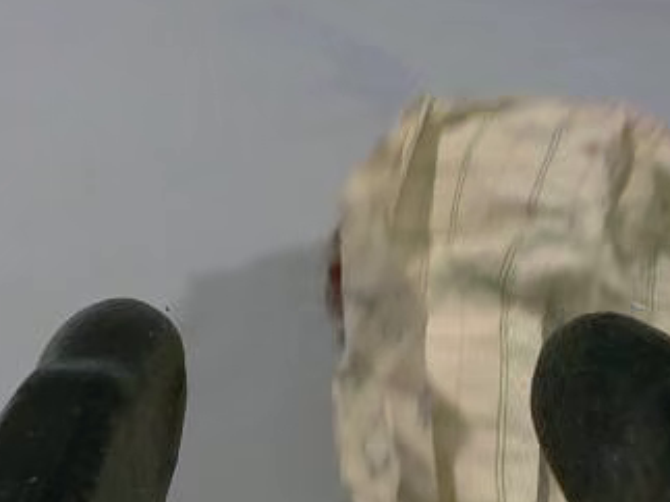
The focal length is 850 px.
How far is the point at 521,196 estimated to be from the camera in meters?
0.17

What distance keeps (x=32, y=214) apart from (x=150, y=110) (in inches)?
3.04

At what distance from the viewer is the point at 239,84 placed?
12.67 inches

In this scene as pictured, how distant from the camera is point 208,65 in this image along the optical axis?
0.33 meters

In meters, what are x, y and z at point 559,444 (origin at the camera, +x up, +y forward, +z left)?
(-0.024, 0.101, -0.027)

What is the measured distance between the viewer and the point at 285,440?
174mm

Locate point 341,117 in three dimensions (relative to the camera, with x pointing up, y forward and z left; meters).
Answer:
(0.049, 0.314, -0.002)

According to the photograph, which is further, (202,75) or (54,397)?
(202,75)

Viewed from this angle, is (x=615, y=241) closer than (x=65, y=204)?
Yes

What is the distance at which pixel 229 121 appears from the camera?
0.29 m

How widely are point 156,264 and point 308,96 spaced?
13.1 centimetres

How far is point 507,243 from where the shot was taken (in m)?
0.16

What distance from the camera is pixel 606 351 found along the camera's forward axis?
92 mm

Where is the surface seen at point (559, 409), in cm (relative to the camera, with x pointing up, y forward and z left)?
(-1.9, 10.0, -2.7)

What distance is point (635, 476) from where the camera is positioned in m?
0.08

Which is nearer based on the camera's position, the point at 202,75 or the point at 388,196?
the point at 388,196

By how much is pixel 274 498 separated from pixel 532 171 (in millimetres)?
83

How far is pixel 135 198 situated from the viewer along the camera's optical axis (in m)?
0.24

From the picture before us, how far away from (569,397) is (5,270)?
0.497 ft

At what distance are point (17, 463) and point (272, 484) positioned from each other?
4.09 inches

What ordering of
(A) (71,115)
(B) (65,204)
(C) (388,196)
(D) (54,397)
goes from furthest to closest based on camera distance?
(A) (71,115) → (B) (65,204) → (C) (388,196) → (D) (54,397)

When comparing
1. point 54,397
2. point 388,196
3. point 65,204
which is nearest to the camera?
point 54,397

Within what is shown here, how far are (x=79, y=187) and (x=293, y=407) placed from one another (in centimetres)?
10.1
